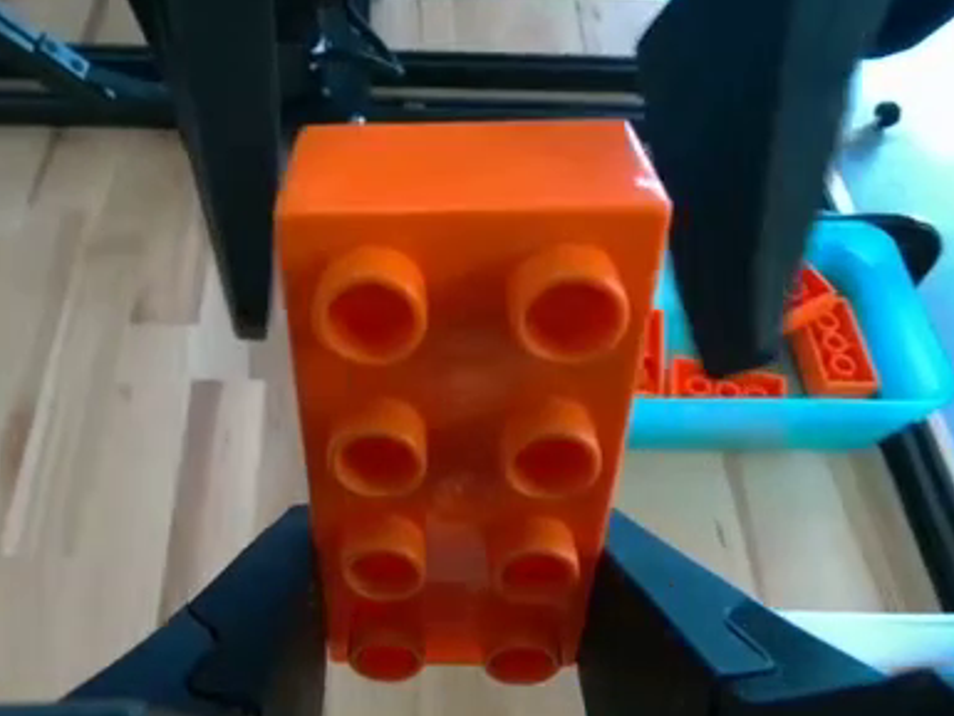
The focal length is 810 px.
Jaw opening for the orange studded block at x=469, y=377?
3.1 centimetres

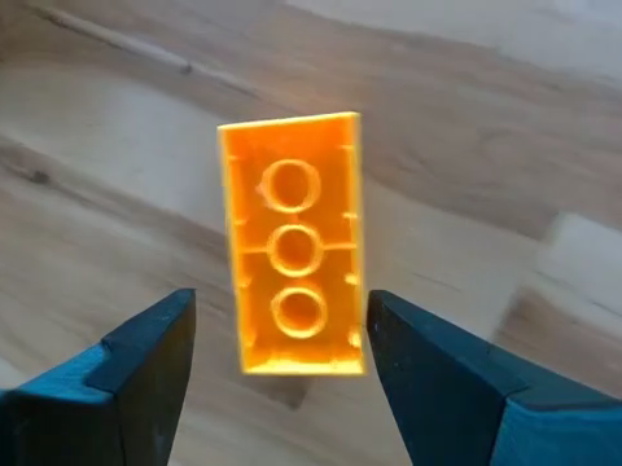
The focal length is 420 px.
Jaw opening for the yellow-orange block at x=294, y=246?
3.1 centimetres

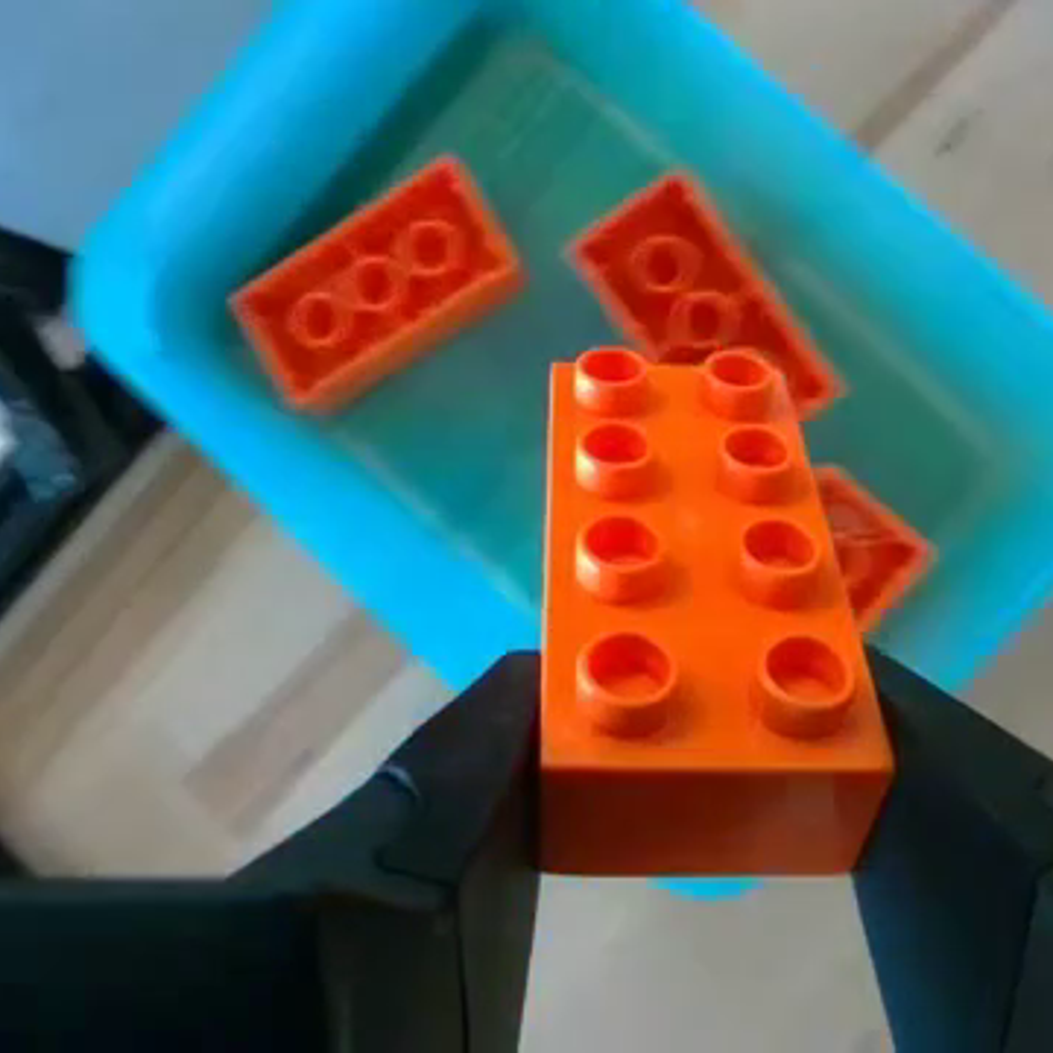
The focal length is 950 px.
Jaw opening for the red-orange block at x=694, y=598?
3.1 centimetres

